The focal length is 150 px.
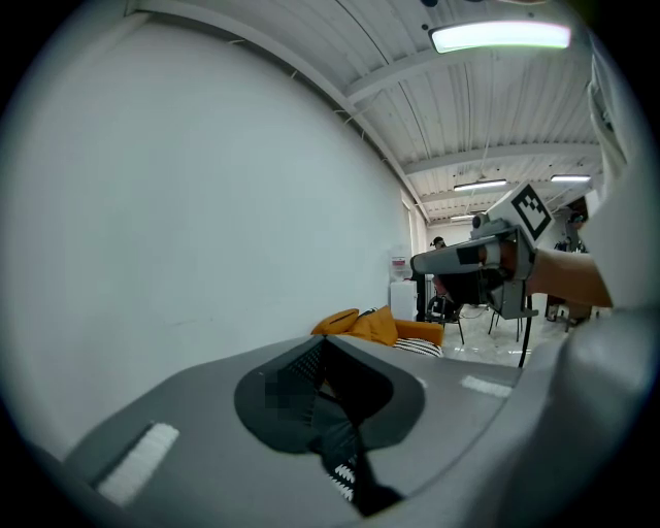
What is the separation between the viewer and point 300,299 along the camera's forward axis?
34.86 inches

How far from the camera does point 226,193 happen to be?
60.1 cm

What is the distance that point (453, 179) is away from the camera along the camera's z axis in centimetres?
294.8

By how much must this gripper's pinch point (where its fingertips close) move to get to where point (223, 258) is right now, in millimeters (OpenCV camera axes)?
(-458, -70, 477)

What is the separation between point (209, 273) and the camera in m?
0.54

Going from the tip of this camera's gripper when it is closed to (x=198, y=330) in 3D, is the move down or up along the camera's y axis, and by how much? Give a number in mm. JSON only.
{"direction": "down", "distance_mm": 216}

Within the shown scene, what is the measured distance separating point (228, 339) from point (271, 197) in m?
0.73

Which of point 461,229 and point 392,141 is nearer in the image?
point 392,141

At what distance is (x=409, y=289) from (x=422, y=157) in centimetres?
245.8

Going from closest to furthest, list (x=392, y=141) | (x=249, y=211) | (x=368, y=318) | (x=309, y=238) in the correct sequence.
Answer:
1. (x=249, y=211)
2. (x=309, y=238)
3. (x=368, y=318)
4. (x=392, y=141)

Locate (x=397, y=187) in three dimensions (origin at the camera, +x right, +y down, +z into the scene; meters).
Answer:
(1.379, -1.520, 2.824)

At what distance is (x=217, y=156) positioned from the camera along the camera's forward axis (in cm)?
55.2

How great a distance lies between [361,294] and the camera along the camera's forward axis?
4.607 ft

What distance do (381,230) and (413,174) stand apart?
71.90 inches

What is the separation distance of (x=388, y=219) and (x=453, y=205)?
4.46 metres

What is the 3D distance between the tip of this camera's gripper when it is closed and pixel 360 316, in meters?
1.28

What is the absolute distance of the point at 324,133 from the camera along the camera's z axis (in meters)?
1.17

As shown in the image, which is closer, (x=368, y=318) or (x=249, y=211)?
(x=249, y=211)

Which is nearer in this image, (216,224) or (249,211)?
(216,224)

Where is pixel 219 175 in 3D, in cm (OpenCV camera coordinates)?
(-50.3, -39.5, 57.0)

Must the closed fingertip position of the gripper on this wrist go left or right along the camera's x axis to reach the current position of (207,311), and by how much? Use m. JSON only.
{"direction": "left", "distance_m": 0.496}

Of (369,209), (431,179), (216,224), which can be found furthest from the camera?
(431,179)

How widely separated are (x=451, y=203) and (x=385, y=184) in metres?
3.97

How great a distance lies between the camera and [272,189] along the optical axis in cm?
79.0

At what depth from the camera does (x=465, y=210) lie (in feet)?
14.27

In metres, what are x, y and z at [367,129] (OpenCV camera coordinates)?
(0.474, -1.647, 1.553)

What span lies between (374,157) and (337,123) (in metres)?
0.94
